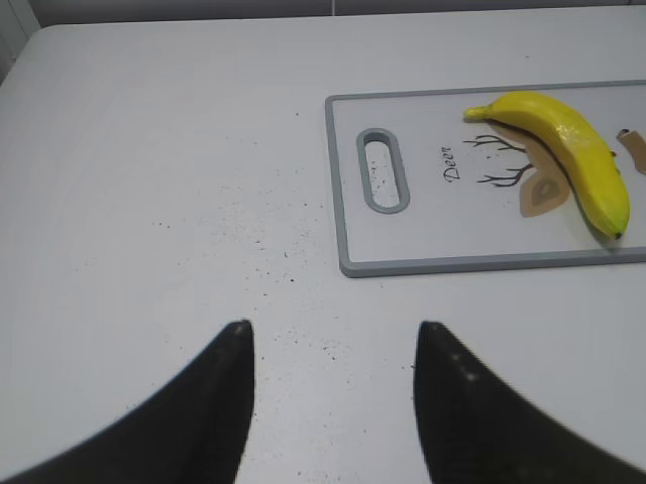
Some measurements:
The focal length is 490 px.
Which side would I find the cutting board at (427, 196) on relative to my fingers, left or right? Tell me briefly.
Right!
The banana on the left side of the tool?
No
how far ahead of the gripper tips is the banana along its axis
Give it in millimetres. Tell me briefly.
345 mm forward.
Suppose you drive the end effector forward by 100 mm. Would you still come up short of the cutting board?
Yes
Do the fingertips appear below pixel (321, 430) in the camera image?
No.
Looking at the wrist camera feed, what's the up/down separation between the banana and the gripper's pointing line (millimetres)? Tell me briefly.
Shift 7 mm up to line up.
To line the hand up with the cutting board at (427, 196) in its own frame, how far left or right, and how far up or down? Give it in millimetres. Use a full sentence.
It's 83 mm right and 52 mm down in the gripper's frame.
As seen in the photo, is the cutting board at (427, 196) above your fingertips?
Yes.
